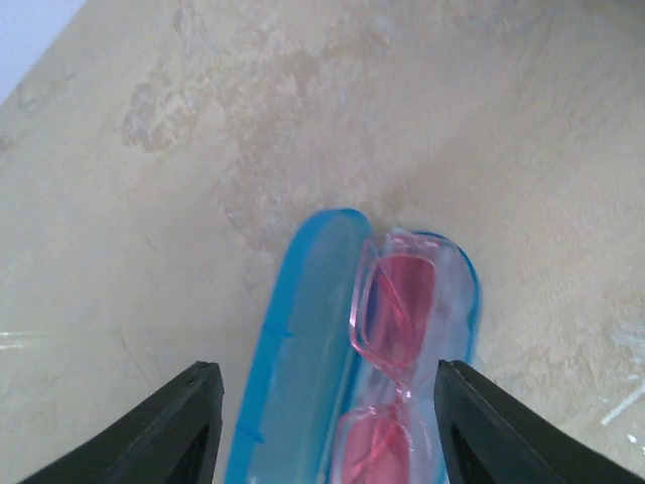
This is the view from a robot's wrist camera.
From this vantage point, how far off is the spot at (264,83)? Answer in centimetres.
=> The depth is 28.2 centimetres.
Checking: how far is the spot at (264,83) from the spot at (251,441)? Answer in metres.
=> 0.232 metres
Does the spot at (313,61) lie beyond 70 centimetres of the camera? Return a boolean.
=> false
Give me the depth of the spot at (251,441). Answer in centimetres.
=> 15.5 centimetres or so.
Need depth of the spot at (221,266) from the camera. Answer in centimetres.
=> It's about 26.6 centimetres away.
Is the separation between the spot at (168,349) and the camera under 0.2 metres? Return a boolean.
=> false
